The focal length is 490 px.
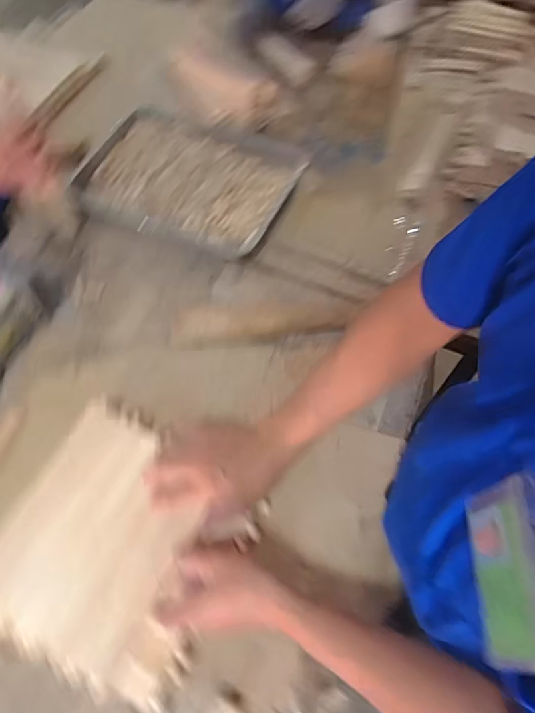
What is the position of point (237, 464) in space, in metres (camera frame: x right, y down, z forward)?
(-0.034, 0.124, 0.564)

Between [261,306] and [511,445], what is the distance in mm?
553

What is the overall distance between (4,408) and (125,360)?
18.3cm

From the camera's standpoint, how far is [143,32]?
4.474 ft

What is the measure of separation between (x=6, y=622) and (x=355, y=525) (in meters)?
0.413

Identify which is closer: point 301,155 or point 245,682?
point 245,682

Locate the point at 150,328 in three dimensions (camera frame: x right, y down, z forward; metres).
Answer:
(-0.189, -0.046, 0.798)

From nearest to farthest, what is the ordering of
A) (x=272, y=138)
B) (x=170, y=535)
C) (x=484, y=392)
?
(x=484, y=392) → (x=170, y=535) → (x=272, y=138)

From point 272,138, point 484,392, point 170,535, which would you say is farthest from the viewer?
point 272,138

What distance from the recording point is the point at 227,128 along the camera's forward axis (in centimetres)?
99.5

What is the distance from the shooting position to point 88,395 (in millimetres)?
741

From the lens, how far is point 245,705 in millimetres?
555

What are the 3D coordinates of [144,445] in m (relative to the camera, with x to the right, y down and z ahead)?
(-0.157, 0.114, 0.632)

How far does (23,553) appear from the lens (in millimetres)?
555

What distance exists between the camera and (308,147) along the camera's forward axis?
1031mm

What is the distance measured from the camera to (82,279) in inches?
33.06

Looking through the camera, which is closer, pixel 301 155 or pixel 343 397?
pixel 343 397

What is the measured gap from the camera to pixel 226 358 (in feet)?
2.523

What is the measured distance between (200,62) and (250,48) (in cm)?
12.8

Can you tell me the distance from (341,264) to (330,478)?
405 millimetres

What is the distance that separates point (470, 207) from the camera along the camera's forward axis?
0.929m

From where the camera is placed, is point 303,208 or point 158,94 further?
point 158,94

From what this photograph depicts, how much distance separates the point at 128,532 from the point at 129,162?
0.713 metres
